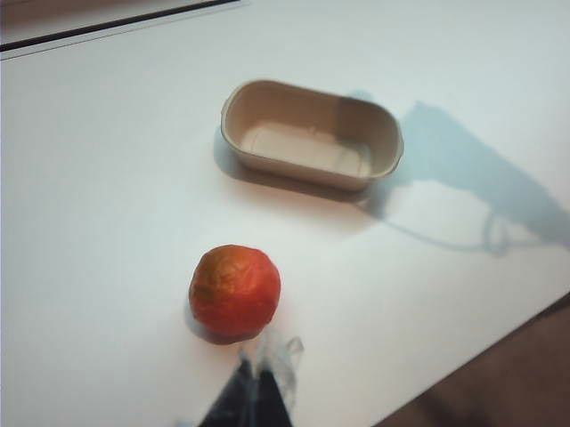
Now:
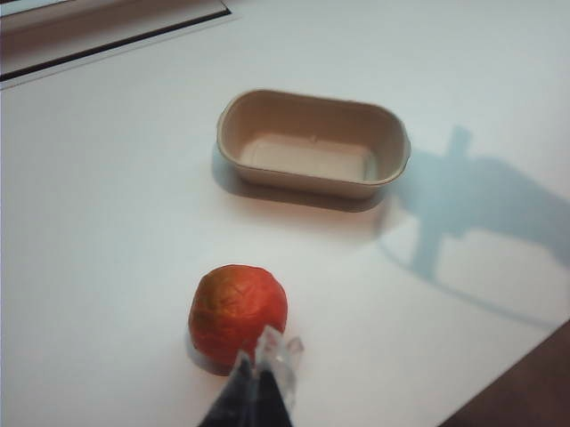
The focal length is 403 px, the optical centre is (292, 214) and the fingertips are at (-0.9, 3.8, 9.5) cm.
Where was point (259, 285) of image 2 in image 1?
[256, 265]
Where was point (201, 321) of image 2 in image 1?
[201, 294]
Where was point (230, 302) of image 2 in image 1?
[229, 279]
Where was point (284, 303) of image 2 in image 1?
[278, 283]
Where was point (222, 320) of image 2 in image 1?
[221, 294]
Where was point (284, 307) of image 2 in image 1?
[278, 286]
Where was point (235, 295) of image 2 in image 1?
[234, 273]
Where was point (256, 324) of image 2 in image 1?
[253, 300]
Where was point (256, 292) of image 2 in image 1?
[253, 271]
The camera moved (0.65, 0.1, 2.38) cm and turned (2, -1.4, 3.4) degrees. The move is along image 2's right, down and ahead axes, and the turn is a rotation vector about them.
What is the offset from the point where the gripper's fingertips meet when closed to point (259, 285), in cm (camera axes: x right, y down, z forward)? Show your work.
Same point in image 1: (256, 265)
Lens distortion: small, but the point shifts too little to triangulate reliably
Depth by eye ≈ 29.0 cm
Right of the camera = (x − centre x) × depth ÷ focal length = (259 − 292) × 29.0 ÷ 403 = -2.4 cm
Down from the camera = (y − centre y) × depth ÷ focal length = (285 − 214) × 29.0 ÷ 403 = 5.1 cm
From the fingertips = (right, down, depth) − fingertips = (-2.4, 5.1, 29.0) − (-0.9, 3.8, 9.5) = (-1.5, 1.3, 19.5) cm
Between the fingers? no
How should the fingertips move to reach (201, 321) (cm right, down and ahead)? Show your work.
Same point in image 1: (201, 294)
Lens distortion: small
With the camera's turn undone = (201, 294) rotated by (-2, 1.4, -3.4) degrees = (216, 313)
Parallax in x = 216 − 201 = 15 px
Pixels from centre = 216 − 292 = -76 px
Depth = (focal length × move right − pixels from centre × move ahead) ÷ parallax = (403 × 0.65 − (-76) × 2.38) ÷ 15 = (261.95 − (-180.88)) ÷ 15 = 442.83 ÷ 15 = 29.5 cm
Right of the camera = (x − centre x) × depth ÷ focal length = (201 − 292) × 29.5 ÷ 403 = -6.7 cm
Down from the camera = (y − centre y) × depth ÷ focal length = (321 − 214) × 29.5 ÷ 403 = 7.8 cm
From the fingertips = (right, down, depth) − fingertips = (-6.7, 7.8, 29.5) − (-0.9, 3.8, 9.5) = (-5.8, 4.0, 20.0) cm
Between the fingers? no
